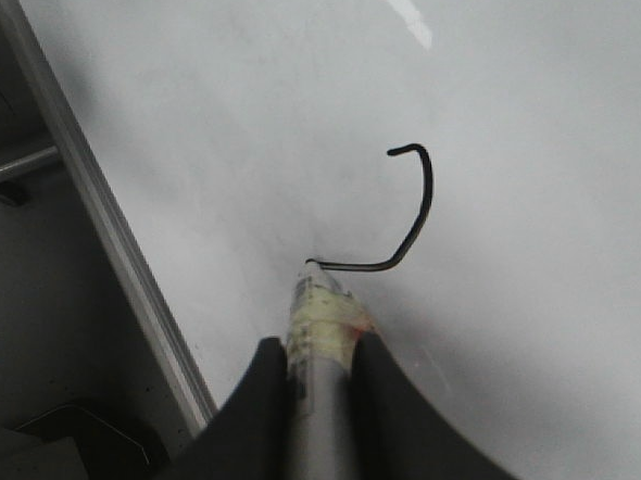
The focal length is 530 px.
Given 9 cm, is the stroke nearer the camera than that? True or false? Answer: false
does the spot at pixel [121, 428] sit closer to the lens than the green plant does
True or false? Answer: no green plant in view
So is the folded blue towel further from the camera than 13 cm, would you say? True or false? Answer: not in view
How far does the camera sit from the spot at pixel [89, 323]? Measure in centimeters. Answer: 114 cm
